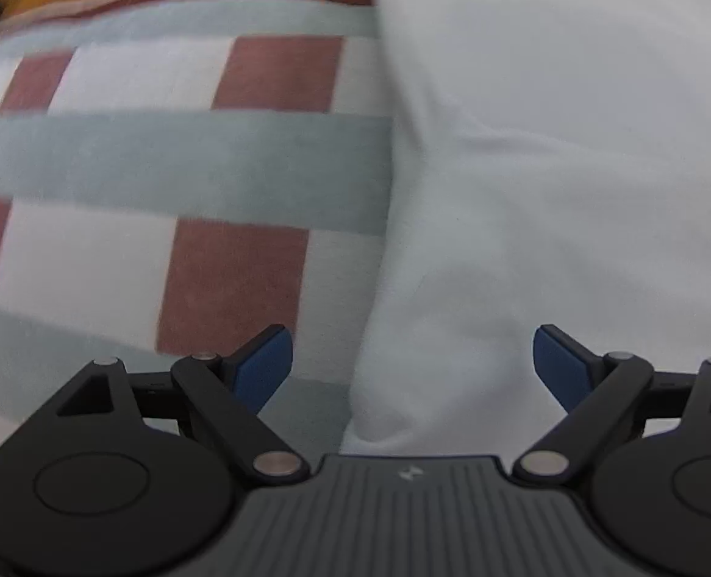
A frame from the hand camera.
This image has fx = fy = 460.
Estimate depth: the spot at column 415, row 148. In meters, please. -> 0.200 meters
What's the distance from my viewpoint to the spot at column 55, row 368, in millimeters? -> 201 millimeters
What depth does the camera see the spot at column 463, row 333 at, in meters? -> 0.168 meters
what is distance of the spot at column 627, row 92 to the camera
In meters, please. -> 0.208 meters
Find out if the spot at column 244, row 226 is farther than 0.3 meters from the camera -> No
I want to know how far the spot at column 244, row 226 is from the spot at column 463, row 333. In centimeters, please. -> 10.9 centimeters
